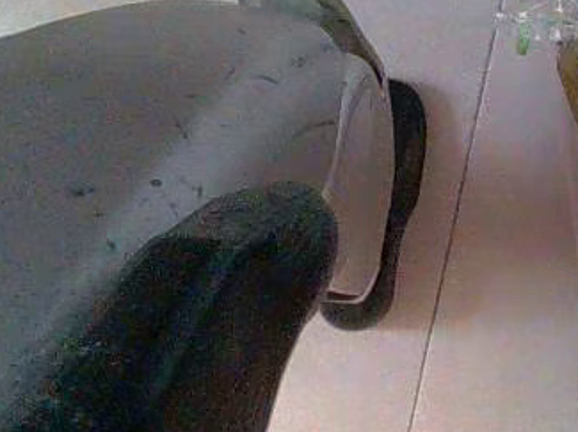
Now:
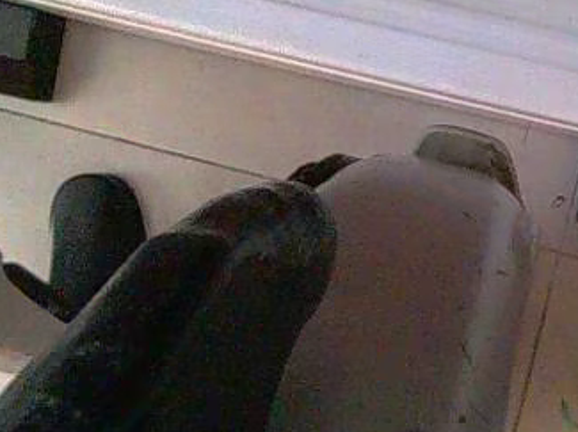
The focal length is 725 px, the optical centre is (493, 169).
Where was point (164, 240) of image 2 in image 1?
on the gripper
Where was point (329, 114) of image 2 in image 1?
out of view
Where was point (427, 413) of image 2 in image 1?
on the gripper
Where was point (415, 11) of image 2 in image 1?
out of view
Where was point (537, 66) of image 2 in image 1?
out of view
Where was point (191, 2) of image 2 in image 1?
out of view
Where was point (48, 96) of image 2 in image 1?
out of view
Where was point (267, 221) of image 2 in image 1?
on the gripper
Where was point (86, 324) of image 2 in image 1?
on the gripper
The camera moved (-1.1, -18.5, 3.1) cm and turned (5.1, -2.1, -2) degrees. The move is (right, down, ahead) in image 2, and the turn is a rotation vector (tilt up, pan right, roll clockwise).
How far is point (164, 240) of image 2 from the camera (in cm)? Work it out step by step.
Match in image 1: it moves with the camera, so can't triangulate
Depth by eye ≈ 7.3 cm
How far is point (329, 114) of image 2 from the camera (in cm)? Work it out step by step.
Match in image 1: out of view, so can't triangulate
Depth by eye ≈ 54.3 cm
